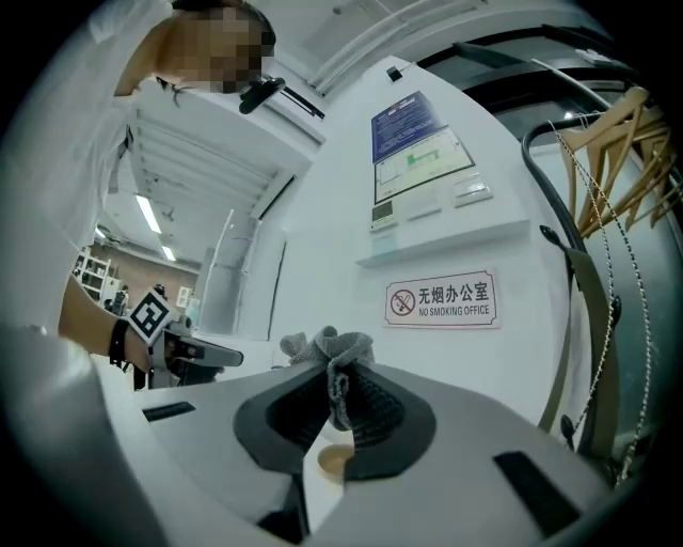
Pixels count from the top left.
At what distance from the camera does the spot at <248, 174> appear (inches)? Number only.
=> 62.0
The spot at <276, 321> nearer to the lens than the spot at <474, 203>?
=> no
Tell me the distance between the camera and the spot at <462, 237>. Give it in inches. Number only.
=> 11.3
The spot at <472, 182> and the spot at <235, 310>: which is further from the camera?
=> spot at <235, 310>
Report the depth value at the spot at <231, 313>. Give it in inches. Number only.
=> 27.2
How far does the spot at <276, 321> sit from the spot at <248, 174> (inches)? Number only.
=> 71.6
What distance is there between the spot at <462, 237> and the spot at <231, 313> (inches)? Number only.
=> 37.0
need distance the spot at <235, 310> to the spot at <474, 203>
Give it in inches. Number only.
=> 38.8
